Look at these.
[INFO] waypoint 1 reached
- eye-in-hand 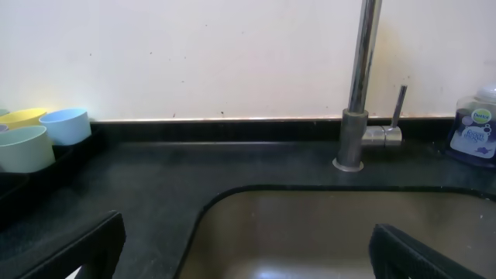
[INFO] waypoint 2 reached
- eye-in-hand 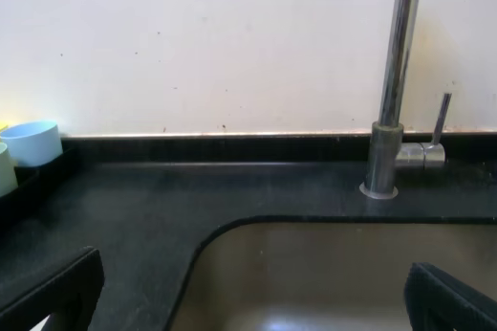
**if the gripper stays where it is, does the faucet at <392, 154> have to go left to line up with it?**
Yes

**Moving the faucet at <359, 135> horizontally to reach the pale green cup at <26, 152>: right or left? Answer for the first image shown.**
Left

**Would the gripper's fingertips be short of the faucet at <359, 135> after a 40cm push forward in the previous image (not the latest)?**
No

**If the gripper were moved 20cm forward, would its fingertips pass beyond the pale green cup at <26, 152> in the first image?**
No

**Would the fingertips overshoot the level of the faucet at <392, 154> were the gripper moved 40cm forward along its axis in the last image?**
Yes

